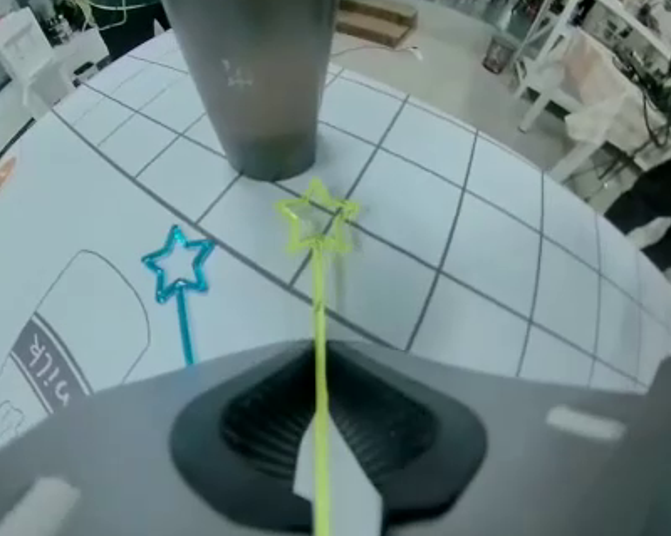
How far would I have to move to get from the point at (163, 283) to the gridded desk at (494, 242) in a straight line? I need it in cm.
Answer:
approx. 20.3 centimetres
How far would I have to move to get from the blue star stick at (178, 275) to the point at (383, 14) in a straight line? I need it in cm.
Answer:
approx. 259.7 centimetres
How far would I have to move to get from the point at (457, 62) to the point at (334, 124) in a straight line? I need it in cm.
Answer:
approx. 239.3 centimetres
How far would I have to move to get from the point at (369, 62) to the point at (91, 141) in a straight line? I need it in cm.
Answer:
approx. 197.5 centimetres
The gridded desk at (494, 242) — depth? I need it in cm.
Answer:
approx. 15.4 centimetres
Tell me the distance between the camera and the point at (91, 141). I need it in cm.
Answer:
approx. 14.4 centimetres
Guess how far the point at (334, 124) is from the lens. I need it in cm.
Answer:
approx. 17.0 centimetres
